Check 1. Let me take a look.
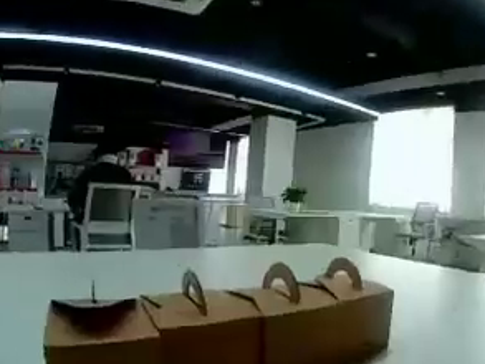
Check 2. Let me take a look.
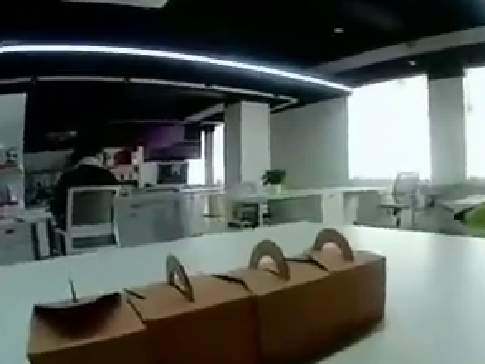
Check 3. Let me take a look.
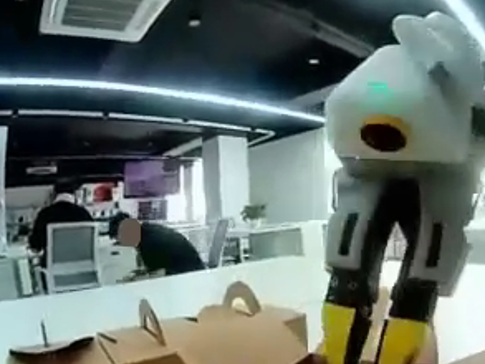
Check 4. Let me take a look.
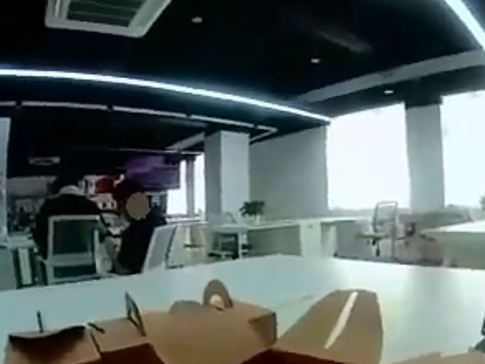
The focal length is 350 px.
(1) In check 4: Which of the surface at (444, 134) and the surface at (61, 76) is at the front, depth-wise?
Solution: The surface at (61, 76)
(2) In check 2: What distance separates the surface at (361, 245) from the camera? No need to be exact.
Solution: Roughly 3 ft
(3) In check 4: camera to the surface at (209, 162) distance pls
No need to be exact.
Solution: Roughly 20 ft
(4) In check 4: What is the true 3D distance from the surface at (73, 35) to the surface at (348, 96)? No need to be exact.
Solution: Roughly 12 ft
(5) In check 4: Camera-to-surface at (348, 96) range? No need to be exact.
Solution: Roughly 16 ft
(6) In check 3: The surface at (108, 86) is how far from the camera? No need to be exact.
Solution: Roughly 12 ft
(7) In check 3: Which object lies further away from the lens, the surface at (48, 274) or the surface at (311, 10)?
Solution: The surface at (311, 10)
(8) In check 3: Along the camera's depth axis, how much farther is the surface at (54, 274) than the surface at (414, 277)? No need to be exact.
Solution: Roughly 7 ft
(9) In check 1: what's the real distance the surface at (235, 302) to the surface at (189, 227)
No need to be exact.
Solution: Roughly 8 ft
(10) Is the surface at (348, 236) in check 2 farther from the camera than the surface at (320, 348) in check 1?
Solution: Yes
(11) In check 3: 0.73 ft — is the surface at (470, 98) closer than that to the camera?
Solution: Yes
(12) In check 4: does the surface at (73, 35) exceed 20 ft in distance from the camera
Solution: No
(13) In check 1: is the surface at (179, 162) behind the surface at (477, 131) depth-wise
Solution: No
